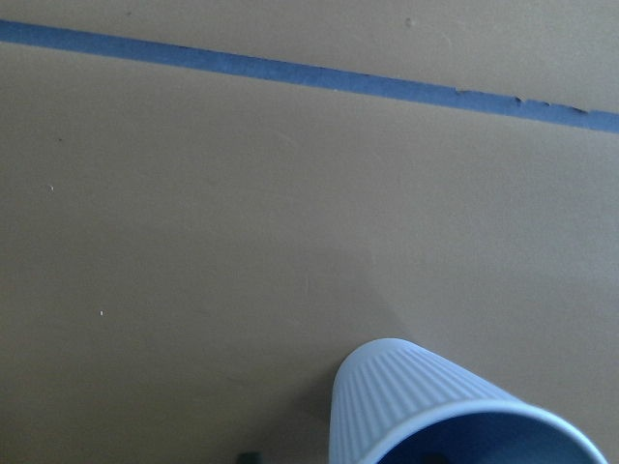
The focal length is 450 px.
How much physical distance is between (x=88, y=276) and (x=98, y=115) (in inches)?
3.02

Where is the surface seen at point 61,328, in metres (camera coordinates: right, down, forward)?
(-0.119, 0.045, 0.215)

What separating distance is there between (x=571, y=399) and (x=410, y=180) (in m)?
0.140

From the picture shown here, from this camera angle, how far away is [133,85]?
8.34 inches

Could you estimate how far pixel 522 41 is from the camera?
221mm

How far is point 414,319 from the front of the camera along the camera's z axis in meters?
0.224

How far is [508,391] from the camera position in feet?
0.746

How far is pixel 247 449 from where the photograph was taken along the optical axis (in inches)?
8.75

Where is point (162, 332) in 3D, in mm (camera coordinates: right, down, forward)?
(-71, 47, 217)

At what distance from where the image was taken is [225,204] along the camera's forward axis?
0.711ft

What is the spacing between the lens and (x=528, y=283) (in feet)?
0.742

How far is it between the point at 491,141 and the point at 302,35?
0.106 m

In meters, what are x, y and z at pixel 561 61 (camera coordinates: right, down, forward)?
(0.125, -0.086, 0.222)

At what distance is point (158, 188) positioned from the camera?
8.45 inches

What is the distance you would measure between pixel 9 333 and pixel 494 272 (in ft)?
0.780

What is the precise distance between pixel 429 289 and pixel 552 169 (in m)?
0.086

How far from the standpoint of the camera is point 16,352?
0.214 meters

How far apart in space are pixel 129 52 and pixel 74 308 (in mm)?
124
